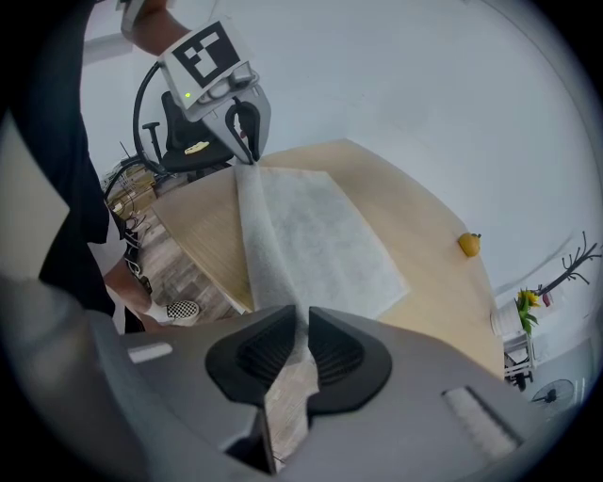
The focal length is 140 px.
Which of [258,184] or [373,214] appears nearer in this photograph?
[258,184]

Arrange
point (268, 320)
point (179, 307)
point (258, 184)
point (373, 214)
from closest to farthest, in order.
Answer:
point (268, 320)
point (258, 184)
point (373, 214)
point (179, 307)

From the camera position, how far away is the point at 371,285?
0.167m

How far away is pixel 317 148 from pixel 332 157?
0.233 ft

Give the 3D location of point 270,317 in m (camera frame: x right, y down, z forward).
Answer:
(-0.021, 0.052, 0.084)

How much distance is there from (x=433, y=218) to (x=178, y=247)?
1.444 m

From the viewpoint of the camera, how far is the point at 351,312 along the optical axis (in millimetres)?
138

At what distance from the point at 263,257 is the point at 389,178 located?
1.971 ft

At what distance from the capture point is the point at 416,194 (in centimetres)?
52.3

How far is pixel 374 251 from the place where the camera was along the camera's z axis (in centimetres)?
20.8

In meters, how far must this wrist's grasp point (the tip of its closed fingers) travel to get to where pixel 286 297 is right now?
0.016

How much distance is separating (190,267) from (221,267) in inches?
36.56

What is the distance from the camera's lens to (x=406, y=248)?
0.801 ft

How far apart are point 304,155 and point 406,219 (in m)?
0.326

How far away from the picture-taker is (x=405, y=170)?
2.383 feet

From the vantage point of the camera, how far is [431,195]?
0.662 m

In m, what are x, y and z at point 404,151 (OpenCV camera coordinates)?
(0.602, -0.518, 0.661)

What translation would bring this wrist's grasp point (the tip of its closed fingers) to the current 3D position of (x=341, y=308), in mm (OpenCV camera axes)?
(47, 21, 31)

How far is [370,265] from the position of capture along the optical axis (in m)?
0.187

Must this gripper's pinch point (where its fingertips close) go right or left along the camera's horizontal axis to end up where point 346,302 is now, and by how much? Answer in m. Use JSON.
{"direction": "right", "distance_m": 0.054}

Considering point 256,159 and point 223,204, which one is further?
point 256,159

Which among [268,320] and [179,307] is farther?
[179,307]

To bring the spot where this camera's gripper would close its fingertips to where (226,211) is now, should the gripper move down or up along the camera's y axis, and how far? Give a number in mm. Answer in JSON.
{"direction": "up", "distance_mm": 89}

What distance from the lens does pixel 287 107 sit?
31.85 inches

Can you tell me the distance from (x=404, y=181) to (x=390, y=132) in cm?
34.3

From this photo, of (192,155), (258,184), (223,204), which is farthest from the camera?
(192,155)

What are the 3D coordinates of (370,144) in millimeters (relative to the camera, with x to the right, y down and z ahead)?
(417, -581, 740)
